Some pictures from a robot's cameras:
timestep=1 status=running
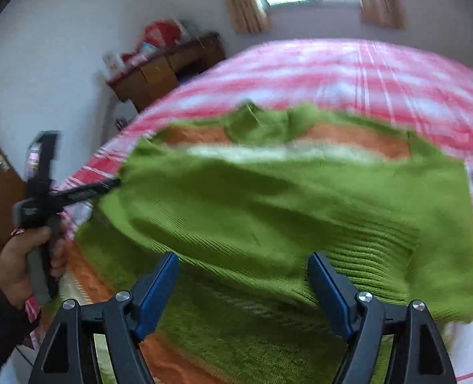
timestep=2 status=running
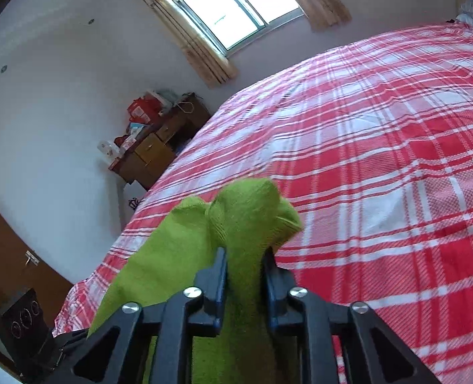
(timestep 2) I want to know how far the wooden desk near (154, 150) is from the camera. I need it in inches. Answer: Close to 68.4 inches.
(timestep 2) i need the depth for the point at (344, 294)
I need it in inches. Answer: 5.0 inches or so.
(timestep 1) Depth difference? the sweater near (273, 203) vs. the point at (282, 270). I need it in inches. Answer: About 1.3 inches further away.
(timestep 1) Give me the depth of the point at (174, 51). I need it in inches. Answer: Roughly 58.2 inches.
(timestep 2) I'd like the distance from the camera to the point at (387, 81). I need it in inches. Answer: I'd say 11.1 inches.
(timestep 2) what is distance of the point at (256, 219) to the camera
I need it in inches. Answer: Looks like 4.3 inches.
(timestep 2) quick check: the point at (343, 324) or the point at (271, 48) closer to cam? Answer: The closer one is the point at (343, 324).
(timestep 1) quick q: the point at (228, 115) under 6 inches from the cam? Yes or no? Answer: no
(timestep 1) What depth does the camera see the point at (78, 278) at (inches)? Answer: Looks like 6.6 inches.
